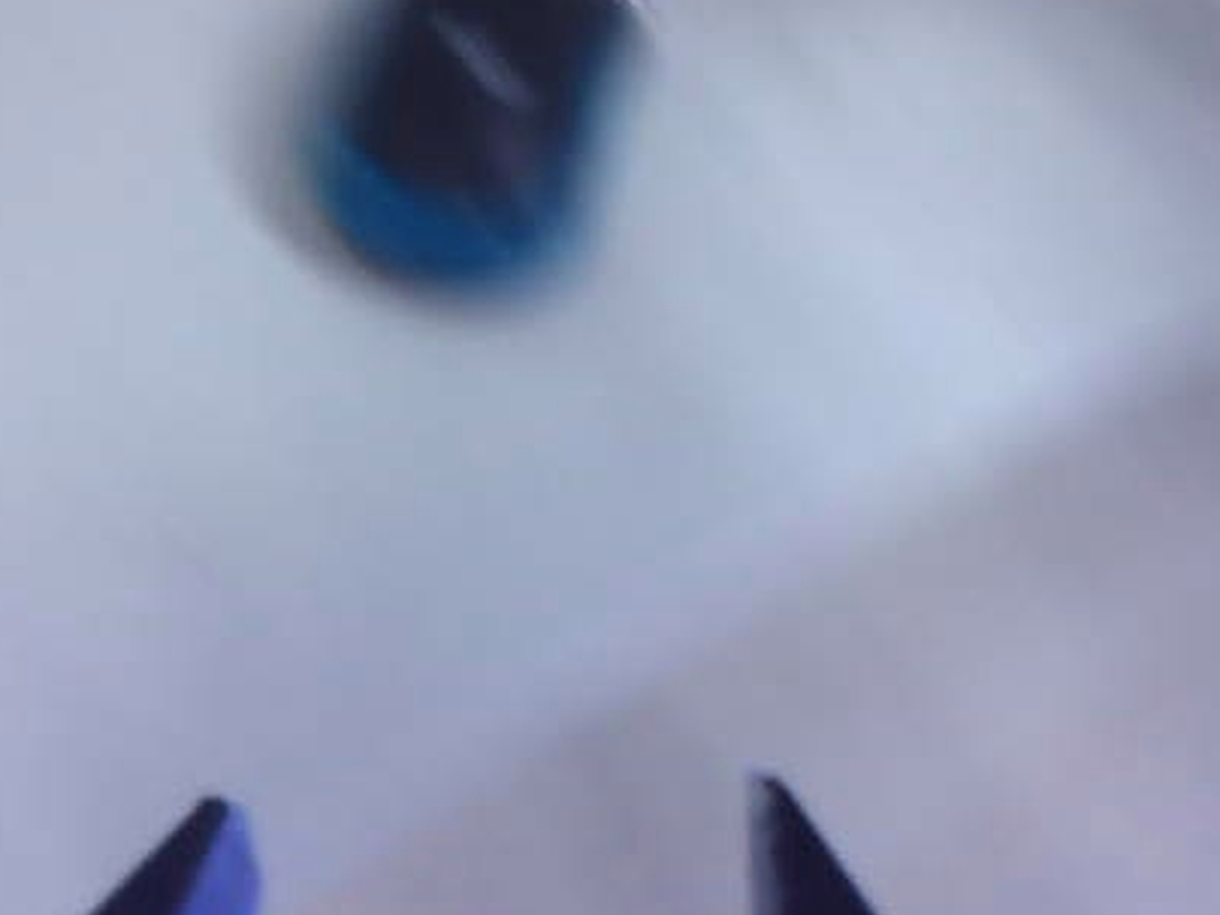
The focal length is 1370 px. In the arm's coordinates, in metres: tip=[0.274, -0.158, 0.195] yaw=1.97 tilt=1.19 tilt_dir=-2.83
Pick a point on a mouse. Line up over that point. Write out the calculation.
Mouse: at (457, 155)
Spot straight below the gripper: below the image
Gap right in the image ≈ -0.004 m
Gap up in the image ≈ 0.148 m
Image right, in the arm's axes = (cos(yaw), sin(yaw)) = (cos(1.97), sin(1.97)) = (-0.389, 0.921)
Image up, in the arm's axes = (-sin(yaw), cos(yaw)) = (-0.921, -0.389)
Move = gap right * image right + gap up * image up = -0.004 * (-0.389, 0.921) + 0.148 * (-0.921, -0.389) = (-0.135, -0.061) m
New position = tip + move = (0.274, -0.158) + (-0.135, -0.061) = (0.139, -0.219) m
Length of the move = sqrt((-0.135)^2 + (-0.061)^2) = 0.148 m
Already lined up (within 0.02 m)? 0.148 >= 0.02, so no
